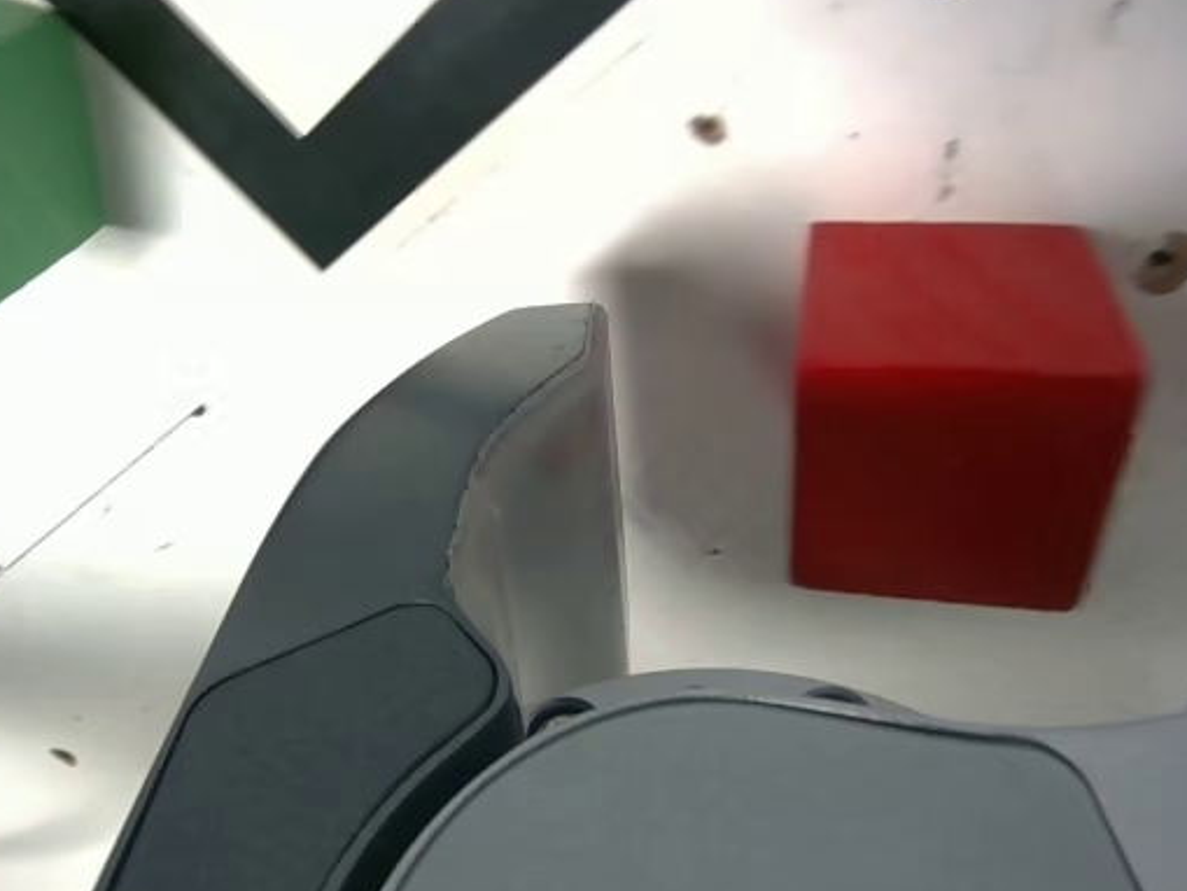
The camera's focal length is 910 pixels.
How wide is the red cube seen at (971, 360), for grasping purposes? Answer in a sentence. The red cube seen at (971, 360) has a width of 37mm.
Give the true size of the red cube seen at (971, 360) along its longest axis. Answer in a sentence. The longest measurement of the red cube seen at (971, 360) is around 55mm.
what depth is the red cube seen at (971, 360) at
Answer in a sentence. As far as I can tell, the red cube seen at (971, 360) is 106mm from the camera.
